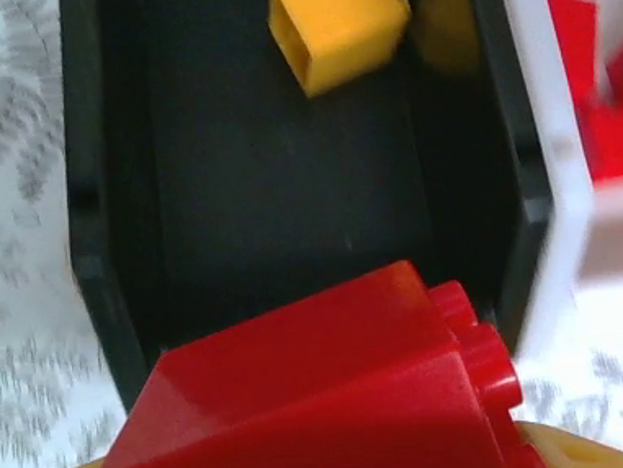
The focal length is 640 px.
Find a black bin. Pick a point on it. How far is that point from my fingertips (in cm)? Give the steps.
Where the fingertips would meet: pixel (356, 461), depth ≈ 9.4 cm
Black bin: pixel (231, 195), depth ≈ 23.3 cm
Forward = object depth − fingertip depth = 23.3 − 9.4 = 13.9 cm
Right of the fingertips ≈ -4.3 cm
Down from the fingertips ≈ -4.6 cm
Straight-line distance = √(forward² + right² + down²) = √(13.9² + (-4.3)² + (-4.6)²) = 15.3 cm
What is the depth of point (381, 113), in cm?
24.6
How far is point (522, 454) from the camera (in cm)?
7.2
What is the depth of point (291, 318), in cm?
8.3
